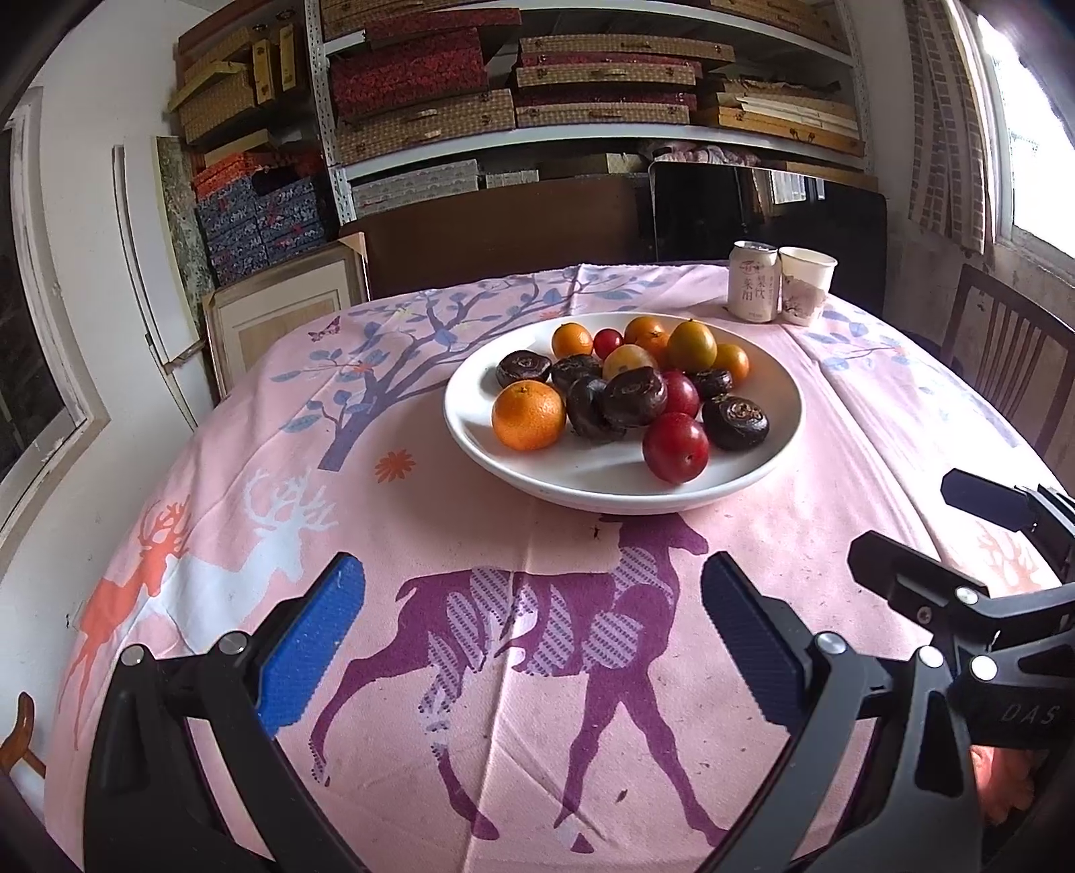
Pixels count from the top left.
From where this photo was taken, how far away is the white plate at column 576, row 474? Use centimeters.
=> 24.5 centimeters
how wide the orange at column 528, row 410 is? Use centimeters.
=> 4.5 centimeters
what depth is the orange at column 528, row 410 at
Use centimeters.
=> 24.6 centimeters
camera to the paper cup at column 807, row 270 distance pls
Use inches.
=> 14.1 inches
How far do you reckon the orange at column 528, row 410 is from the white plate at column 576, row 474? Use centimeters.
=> 4.8 centimeters
